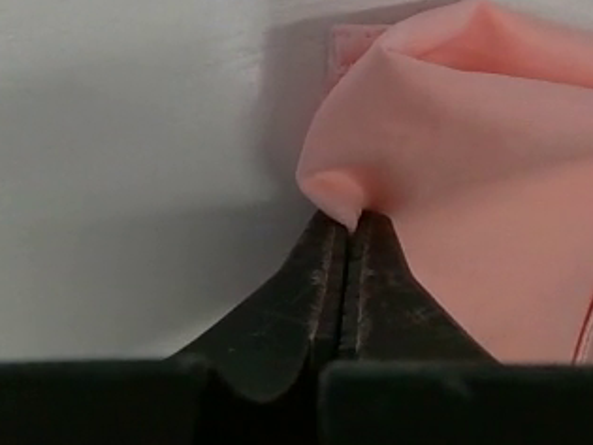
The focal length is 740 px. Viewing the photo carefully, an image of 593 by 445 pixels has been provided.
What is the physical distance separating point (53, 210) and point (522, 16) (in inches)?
3.81

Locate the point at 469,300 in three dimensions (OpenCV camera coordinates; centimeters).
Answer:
(4.1, 1.9, 17.5)

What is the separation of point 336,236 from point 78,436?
0.310 ft

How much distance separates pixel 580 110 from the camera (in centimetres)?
15.2

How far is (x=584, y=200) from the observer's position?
0.553 ft

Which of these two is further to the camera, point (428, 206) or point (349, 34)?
point (428, 206)

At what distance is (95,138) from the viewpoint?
0.429ft

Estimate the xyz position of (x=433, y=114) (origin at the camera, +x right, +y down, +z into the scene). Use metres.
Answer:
(0.027, -0.021, 0.143)

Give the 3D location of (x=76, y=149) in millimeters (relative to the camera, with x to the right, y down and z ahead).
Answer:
(-37, -13, 131)

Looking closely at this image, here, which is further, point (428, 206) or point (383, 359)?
point (428, 206)

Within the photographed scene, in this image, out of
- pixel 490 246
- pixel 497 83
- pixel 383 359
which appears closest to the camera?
pixel 383 359

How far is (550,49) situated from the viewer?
146 millimetres

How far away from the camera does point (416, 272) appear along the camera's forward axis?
0.165m

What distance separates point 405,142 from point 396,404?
11.6cm

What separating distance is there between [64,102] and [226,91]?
2.7cm

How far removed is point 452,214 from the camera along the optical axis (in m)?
0.161

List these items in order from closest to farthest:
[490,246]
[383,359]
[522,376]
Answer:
1. [522,376]
2. [383,359]
3. [490,246]

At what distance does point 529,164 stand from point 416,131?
3.1cm

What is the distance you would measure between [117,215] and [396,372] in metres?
0.111

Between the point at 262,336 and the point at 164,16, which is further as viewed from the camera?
the point at 164,16

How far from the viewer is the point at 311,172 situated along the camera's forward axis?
0.475 ft

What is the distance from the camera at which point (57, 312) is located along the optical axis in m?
0.144

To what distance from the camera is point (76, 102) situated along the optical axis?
12.7 centimetres
